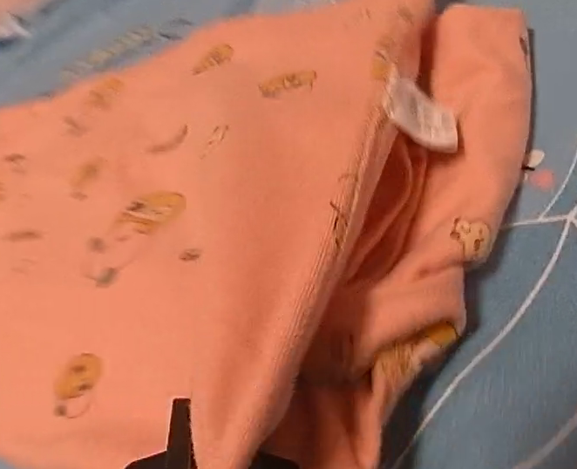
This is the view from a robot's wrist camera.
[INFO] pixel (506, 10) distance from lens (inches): 7
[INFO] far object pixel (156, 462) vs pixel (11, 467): pixel (11, 467)
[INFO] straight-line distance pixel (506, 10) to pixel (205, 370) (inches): 6
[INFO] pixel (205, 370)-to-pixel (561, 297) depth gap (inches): 1
